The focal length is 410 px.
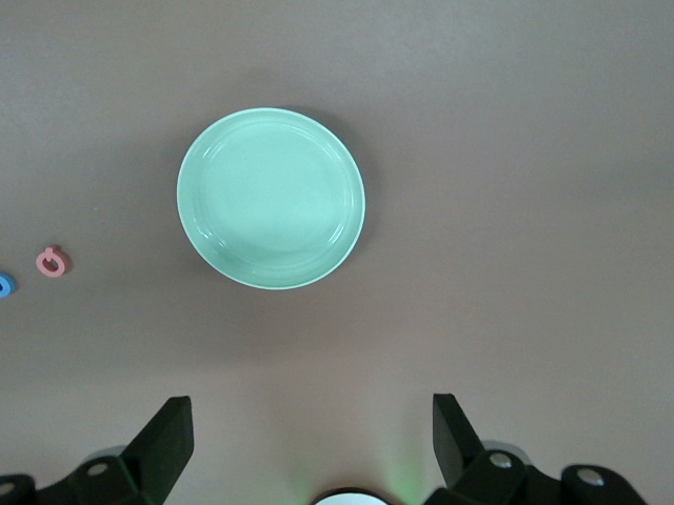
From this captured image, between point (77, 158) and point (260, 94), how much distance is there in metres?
0.211

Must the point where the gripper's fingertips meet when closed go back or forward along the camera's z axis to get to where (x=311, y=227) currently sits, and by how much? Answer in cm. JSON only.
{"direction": "forward", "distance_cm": 29.8}

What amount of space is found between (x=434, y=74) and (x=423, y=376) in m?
0.373

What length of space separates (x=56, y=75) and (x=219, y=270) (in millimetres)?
252

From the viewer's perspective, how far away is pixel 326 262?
464mm

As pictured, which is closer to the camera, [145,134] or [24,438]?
[145,134]

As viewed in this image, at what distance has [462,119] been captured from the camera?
0.420 metres

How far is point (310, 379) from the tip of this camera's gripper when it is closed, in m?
0.402

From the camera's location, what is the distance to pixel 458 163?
0.437m

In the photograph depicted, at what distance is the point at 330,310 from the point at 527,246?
0.247 m

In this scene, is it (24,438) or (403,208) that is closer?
(403,208)

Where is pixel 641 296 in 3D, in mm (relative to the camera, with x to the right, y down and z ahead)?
(376, 52, 501)

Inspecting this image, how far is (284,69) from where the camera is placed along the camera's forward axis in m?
0.401

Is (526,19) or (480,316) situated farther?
(480,316)

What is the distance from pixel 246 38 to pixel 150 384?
452 mm

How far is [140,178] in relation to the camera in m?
0.442

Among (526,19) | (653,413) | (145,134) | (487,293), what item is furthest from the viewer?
(653,413)

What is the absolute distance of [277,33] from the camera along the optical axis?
0.388m

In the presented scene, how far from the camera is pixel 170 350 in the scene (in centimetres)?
53.1

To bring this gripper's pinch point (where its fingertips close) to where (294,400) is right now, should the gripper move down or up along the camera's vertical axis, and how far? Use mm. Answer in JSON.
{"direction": "down", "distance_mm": 143}

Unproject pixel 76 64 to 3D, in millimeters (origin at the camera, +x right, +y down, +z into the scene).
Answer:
(-259, -187, 398)

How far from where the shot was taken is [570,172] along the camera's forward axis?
1.446ft

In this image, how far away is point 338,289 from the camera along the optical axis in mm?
497

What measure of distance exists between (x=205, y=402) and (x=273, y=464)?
149mm

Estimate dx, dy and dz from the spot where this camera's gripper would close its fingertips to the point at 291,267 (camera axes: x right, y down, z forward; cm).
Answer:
(-4.5, -4.4, 30.9)

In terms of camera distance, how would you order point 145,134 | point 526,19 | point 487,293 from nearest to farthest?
point 526,19
point 145,134
point 487,293

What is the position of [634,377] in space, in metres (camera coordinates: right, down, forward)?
(0.403, 0.168, 0.551)
